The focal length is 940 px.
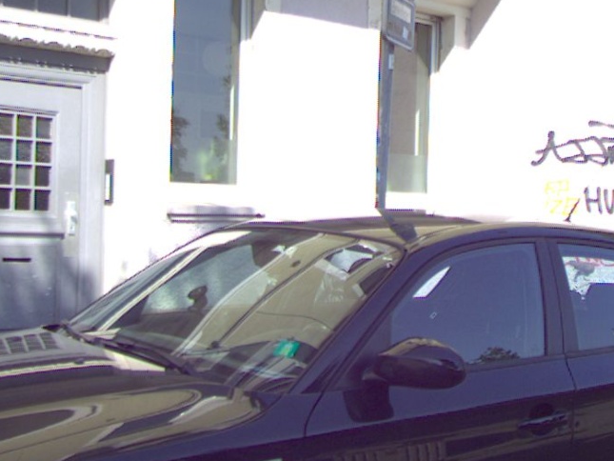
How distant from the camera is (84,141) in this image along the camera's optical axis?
7661mm

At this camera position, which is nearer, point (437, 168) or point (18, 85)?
point (18, 85)

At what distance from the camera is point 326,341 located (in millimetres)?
4056

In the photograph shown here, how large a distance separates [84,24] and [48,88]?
1.84 ft

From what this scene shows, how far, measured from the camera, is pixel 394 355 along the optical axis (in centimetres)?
444

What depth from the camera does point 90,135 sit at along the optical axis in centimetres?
768

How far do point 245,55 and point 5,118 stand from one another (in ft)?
7.68

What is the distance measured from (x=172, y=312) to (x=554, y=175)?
7.28 m

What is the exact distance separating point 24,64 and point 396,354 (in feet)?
13.8

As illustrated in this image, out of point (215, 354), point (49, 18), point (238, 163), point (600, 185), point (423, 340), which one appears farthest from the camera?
point (600, 185)

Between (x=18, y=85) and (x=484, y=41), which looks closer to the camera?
(x=18, y=85)

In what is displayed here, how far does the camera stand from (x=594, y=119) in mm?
9601

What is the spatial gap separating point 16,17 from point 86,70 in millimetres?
737

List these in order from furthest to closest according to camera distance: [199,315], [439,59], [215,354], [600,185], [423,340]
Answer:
[439,59] > [600,185] > [423,340] > [215,354] > [199,315]

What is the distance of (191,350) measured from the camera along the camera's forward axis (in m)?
3.80

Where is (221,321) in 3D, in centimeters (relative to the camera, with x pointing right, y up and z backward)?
(-36, -36, -394)

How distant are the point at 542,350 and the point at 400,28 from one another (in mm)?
1807

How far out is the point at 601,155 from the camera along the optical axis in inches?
377

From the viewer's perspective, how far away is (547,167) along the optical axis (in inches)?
381

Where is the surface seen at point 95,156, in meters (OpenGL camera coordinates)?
(-1.72, 0.58, -7.71)

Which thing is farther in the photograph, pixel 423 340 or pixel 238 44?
pixel 238 44

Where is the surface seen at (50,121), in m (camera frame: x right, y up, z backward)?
(-2.04, 0.83, -7.51)

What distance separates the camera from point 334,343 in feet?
13.4
